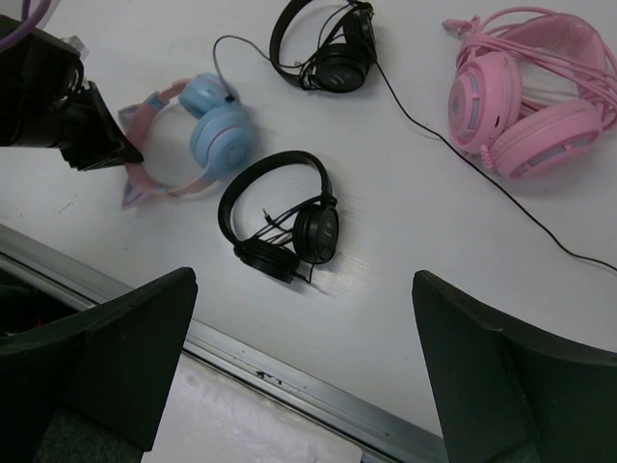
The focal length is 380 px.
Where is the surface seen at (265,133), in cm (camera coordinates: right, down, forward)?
(-7.3, -13.5, 53.6)

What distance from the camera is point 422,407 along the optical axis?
40.2cm

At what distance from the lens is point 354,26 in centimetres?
47.3

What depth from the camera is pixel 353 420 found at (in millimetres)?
416

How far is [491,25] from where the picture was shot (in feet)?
1.625

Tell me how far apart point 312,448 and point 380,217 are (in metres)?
0.272

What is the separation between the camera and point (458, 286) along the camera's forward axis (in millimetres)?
426

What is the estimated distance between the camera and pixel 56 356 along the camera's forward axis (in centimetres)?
7.1

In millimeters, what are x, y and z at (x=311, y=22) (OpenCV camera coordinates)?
(-8, -312, 570)

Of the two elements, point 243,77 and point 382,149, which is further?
point 243,77

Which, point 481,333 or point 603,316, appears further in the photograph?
point 603,316

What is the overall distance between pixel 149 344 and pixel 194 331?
0.400 meters

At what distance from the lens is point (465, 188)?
0.453 metres

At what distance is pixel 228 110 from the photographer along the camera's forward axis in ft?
1.590

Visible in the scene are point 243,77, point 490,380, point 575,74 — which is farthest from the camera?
point 243,77

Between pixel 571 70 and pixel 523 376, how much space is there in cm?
46.4

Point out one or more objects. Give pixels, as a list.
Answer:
- thin dark cable (214,49)

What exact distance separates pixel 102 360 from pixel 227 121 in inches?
16.74
